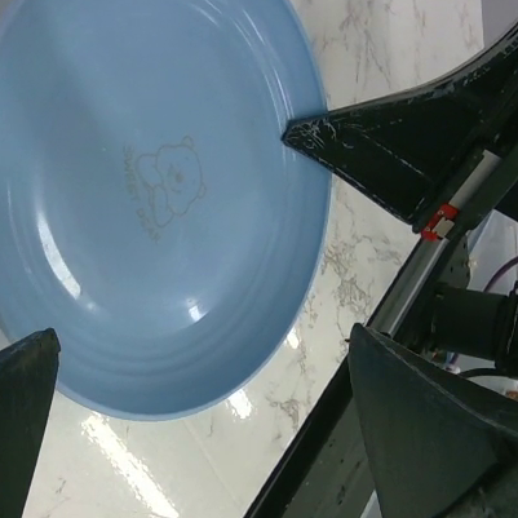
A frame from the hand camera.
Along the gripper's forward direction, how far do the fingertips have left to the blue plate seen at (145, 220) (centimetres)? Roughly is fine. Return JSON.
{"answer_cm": 8}
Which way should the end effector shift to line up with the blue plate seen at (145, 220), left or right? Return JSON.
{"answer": "left"}
